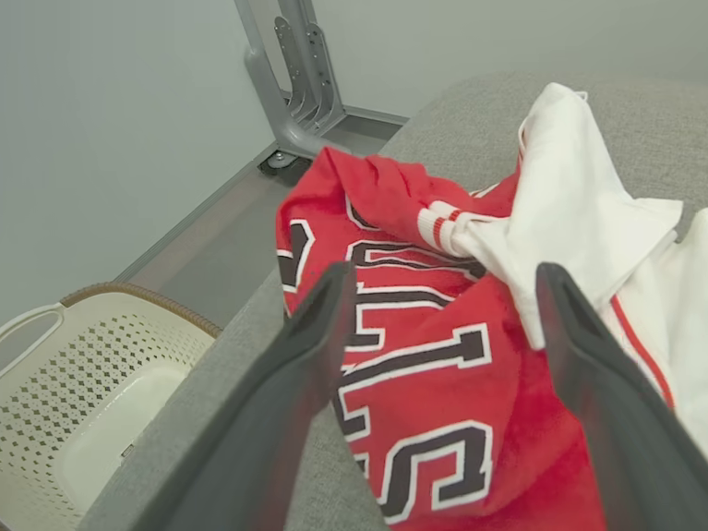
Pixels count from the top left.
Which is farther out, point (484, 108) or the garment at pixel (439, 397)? point (484, 108)
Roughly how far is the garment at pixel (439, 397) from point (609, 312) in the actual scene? approx. 3.2 inches
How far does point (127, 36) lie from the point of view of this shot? approx. 24.2 inches
